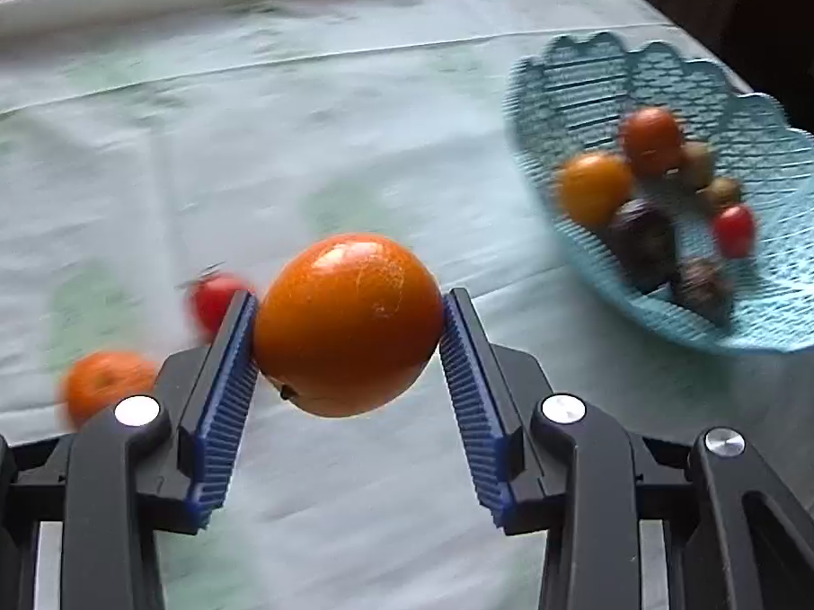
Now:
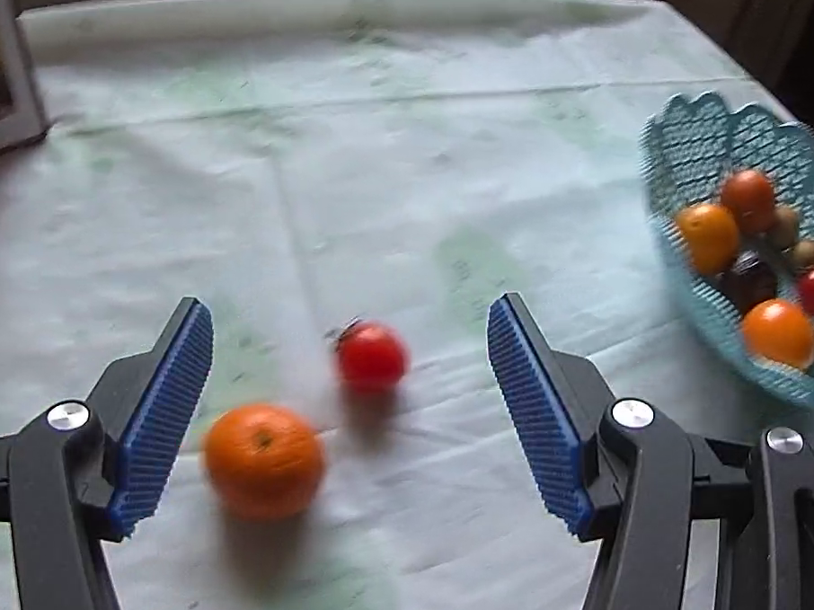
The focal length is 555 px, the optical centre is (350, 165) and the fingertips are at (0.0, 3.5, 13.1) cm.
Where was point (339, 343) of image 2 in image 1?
[194, 293]
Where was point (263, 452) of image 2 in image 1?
[101, 392]
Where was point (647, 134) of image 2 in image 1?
[524, 76]
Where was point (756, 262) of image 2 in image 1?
[652, 201]
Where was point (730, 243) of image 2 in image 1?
[621, 185]
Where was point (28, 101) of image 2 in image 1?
out of view
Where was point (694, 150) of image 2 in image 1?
[587, 92]
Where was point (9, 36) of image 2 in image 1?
out of view
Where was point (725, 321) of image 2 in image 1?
[611, 268]
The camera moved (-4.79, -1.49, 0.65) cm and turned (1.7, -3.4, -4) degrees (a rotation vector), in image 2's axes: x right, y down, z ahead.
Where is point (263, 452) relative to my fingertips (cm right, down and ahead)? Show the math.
In image 1: (101, 392)
Lens distortion: too large to triangulate
Estimated depth ≈ 15.1 cm
Right of the camera ≈ -2.7 cm
Down from the camera ≈ 8.8 cm
Offset = (right, down, depth) - fingertips = (-2.7, 8.8, 15.1) - (0.0, 3.5, 13.1) = (-2.7, 5.3, 2.0) cm
Between the fingers? no
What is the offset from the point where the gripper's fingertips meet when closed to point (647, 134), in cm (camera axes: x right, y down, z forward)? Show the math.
In image 1: (524, 76)
Lens distortion: too large to triangulate
Estimated depth ≈ 25.0 cm
Right of the camera ≈ 14.9 cm
Down from the camera ≈ -1.6 cm
Offset = (right, down, depth) - fingertips = (14.9, -1.6, 25.0) - (0.0, 3.5, 13.1) = (14.9, -5.1, 11.9) cm
Between the fingers? no
